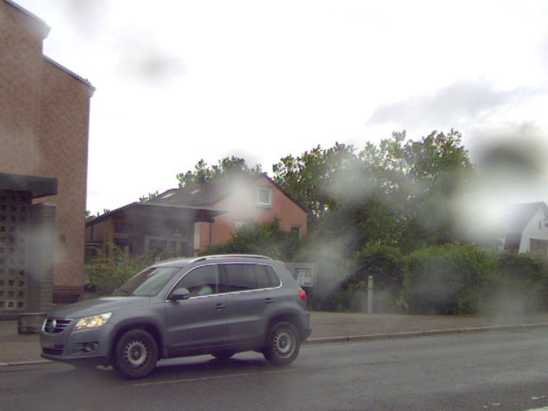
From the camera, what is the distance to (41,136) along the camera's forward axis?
26943 millimetres

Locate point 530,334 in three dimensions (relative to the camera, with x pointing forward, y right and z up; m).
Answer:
(14.83, 5.16, -2.57)

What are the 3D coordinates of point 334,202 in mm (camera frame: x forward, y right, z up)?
(50291, 4170, 156)

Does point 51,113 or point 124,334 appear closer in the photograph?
point 124,334

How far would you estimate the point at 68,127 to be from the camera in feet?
91.0

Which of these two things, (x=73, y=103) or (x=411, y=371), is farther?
(x=73, y=103)

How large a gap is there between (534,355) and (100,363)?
262 inches

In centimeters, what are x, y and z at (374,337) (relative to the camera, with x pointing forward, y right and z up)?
(1461, 204, -263)

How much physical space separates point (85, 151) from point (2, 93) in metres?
5.13

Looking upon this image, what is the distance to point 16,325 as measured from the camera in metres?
13.8

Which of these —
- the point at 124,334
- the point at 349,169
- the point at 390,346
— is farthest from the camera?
the point at 349,169

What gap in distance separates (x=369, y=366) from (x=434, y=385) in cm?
140

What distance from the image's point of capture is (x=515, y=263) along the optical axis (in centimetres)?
2437

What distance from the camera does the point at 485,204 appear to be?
49.1m

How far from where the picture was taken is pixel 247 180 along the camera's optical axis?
175 feet

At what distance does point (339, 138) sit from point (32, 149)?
5773 centimetres

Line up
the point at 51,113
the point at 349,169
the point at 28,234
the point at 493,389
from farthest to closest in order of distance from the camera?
the point at 349,169 → the point at 51,113 → the point at 28,234 → the point at 493,389

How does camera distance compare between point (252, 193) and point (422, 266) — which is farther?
point (252, 193)

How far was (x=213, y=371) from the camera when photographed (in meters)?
9.74

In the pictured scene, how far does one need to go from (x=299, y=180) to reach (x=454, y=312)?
5800cm

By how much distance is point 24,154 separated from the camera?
23946 mm

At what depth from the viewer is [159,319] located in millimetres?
9562

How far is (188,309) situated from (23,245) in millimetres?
12044
